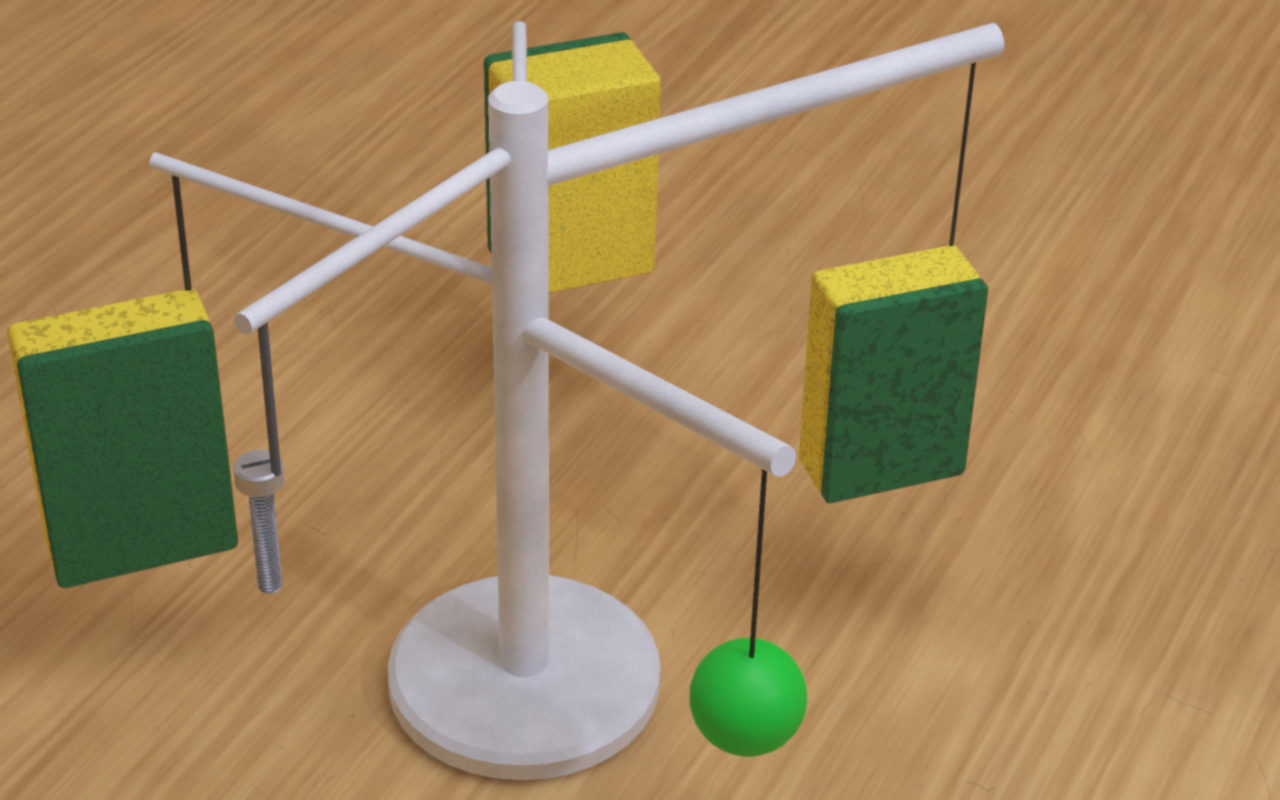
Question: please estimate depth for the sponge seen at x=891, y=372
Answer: 870 millimetres

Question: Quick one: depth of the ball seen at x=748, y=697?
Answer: 782 millimetres

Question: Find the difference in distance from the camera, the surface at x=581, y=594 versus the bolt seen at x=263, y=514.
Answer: 216 millimetres

